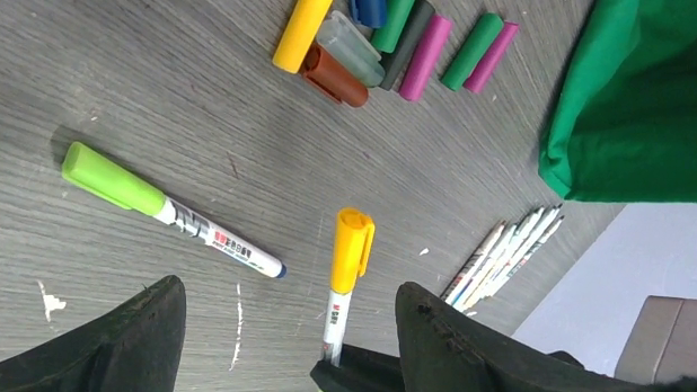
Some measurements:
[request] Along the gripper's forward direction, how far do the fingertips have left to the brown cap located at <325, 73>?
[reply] ~0.094 metres
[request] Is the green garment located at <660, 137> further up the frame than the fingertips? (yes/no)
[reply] yes
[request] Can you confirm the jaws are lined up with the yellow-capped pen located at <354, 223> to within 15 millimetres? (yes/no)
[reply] no
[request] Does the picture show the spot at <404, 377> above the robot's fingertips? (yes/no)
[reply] no
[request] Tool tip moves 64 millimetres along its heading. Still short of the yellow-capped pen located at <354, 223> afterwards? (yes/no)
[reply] no
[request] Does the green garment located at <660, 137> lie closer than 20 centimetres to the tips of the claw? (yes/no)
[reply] no
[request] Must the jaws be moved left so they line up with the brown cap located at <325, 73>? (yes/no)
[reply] no
